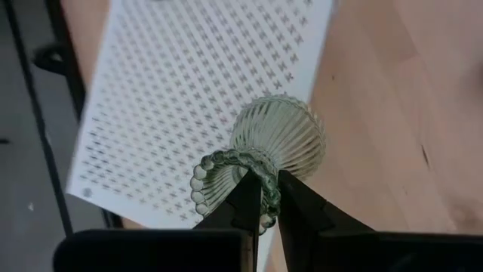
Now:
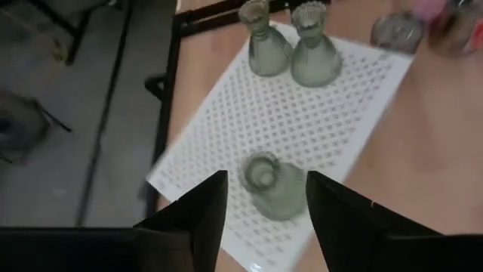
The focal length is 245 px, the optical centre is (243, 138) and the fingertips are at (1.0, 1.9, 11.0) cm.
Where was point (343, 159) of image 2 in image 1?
[302, 67]
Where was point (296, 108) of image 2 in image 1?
[223, 16]
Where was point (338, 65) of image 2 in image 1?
out of view
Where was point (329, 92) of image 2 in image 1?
out of view
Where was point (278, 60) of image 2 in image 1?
out of view
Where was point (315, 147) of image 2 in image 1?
[263, 62]
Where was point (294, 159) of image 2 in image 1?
[241, 86]
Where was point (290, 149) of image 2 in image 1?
[231, 77]
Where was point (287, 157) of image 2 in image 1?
[230, 88]
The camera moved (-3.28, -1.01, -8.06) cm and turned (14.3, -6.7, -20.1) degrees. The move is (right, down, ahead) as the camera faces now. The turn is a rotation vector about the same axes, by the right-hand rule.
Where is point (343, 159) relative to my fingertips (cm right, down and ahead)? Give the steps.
In image 1: (302, 67)
Lens distortion: small
Without the rotation = (302, 67) rotated by (-14.3, 6.7, 20.1) degrees = (341, 157)
Parallax in x = 341 - 343 = -2 px, too small to triangulate
Depth: about 28.0 cm
Right of the camera = (x - centre x) * depth / focal length = (343 - 243) * 28.0 / 245 = 11.4 cm
Down from the camera = (y - centre y) * depth / focal length = (159 - 138) * 28.0 / 245 = 2.4 cm
Offset = (right, down, depth) - fingertips = (11.4, 2.4, 28.0) - (1.0, 1.9, 11.0) = (10.4, 0.5, 17.0) cm
Between the fingers? no
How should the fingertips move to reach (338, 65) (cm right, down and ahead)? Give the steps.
In image 1: out of view, so can't triangulate
Depth: about 31.7 cm
Right of the camera = (x - centre x) * depth / focal length = (338 - 243) * 31.7 / 245 = 12.3 cm
Down from the camera = (y - centre y) * depth / focal length = (65 - 138) * 31.7 / 245 = -9.4 cm
Offset = (right, down, depth) - fingertips = (12.3, -9.4, 31.7) - (1.0, 1.9, 11.0) = (11.3, -11.3, 20.7) cm
Between the fingers? no
